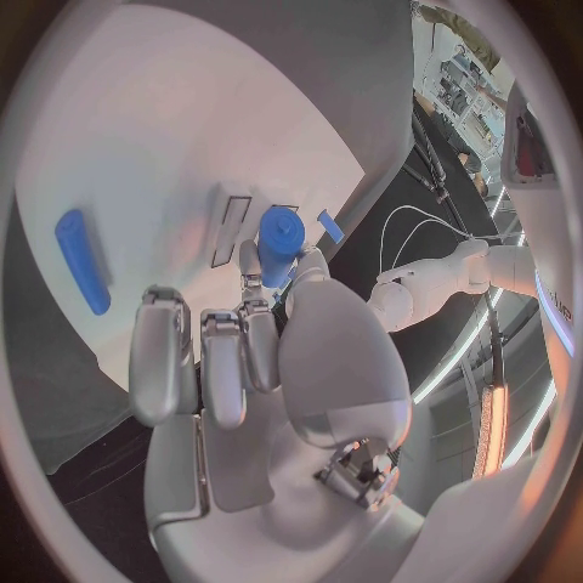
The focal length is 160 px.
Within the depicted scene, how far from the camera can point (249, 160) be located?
0.10 metres

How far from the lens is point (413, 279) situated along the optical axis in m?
0.29

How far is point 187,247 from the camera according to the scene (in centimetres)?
10.6

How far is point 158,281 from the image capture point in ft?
0.34

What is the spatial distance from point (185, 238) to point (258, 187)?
0.06 m

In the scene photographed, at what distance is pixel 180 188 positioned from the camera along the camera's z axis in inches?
2.90

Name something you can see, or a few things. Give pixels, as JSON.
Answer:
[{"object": "blue peg", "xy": [278, 243]}]

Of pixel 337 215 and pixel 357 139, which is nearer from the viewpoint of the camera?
pixel 357 139

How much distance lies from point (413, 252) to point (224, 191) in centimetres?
76.7

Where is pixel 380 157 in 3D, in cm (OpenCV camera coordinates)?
(19.2, -21.6, 25.6)

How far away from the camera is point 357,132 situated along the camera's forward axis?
148 millimetres

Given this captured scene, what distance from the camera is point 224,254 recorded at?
12.6 centimetres

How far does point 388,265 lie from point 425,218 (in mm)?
238

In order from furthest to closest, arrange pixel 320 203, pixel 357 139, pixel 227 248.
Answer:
pixel 320 203 > pixel 357 139 > pixel 227 248

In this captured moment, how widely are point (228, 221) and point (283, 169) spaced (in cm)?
5.9

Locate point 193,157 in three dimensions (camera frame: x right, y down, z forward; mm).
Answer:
(-48, -56, 67)

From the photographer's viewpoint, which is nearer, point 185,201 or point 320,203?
point 185,201

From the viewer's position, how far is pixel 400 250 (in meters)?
0.58
